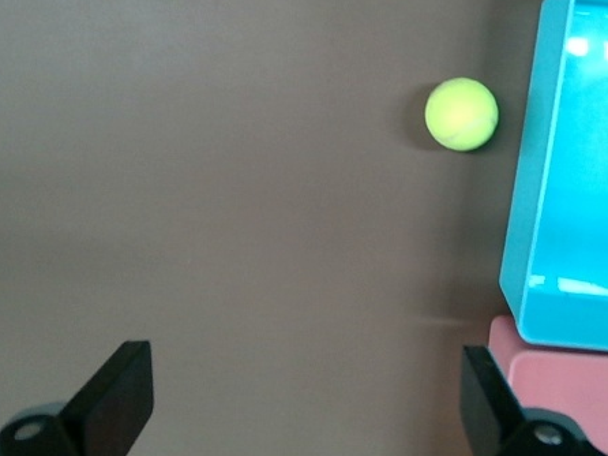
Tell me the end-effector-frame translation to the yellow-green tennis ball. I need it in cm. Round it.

12 centimeters to the right, 7 centimeters up, 31 centimeters forward

